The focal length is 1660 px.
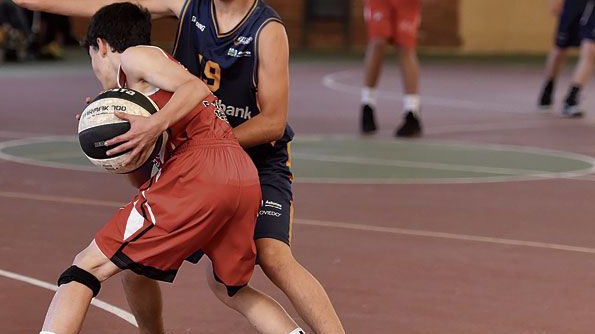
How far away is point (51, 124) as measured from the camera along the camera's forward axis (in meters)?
13.6

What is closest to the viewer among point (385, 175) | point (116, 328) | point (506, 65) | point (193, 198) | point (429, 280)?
point (193, 198)

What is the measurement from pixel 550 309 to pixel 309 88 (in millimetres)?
11782

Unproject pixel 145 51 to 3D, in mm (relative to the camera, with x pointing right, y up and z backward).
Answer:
(-443, 337, -4826)

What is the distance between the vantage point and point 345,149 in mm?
12212

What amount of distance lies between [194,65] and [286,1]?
68.3 feet

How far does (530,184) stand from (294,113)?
5.05 m

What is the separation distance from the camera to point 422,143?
12789 mm

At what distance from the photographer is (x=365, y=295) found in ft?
22.2

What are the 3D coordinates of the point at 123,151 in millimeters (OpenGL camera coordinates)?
(-492, 44, -4686)

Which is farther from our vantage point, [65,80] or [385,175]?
[65,80]

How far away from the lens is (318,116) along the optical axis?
14.9 m

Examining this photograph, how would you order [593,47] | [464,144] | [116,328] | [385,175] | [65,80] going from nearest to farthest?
[116,328]
[385,175]
[464,144]
[593,47]
[65,80]

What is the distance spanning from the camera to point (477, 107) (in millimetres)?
16290

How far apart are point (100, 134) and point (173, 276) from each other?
467 millimetres

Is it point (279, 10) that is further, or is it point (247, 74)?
point (279, 10)

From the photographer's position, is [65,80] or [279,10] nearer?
[65,80]

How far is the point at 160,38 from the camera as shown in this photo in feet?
81.7

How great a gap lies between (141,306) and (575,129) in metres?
9.34

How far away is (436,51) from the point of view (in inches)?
1042

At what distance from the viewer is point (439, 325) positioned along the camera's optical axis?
20.4 feet

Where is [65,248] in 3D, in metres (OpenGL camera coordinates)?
(-1.07, -0.38, -7.66)

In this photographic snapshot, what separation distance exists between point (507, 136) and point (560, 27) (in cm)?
250
